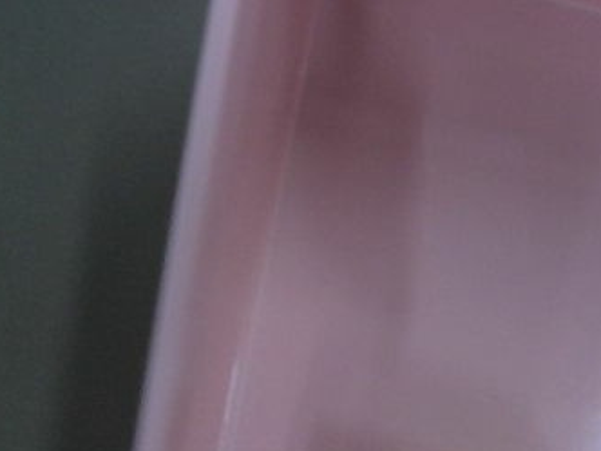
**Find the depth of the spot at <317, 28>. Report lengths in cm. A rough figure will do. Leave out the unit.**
23

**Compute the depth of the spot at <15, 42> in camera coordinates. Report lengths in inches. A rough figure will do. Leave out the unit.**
9

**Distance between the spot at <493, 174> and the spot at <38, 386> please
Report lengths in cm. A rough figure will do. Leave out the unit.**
14

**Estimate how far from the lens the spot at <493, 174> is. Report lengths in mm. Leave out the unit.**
236

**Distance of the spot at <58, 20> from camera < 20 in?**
yes

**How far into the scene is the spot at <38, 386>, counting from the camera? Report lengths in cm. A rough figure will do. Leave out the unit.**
25

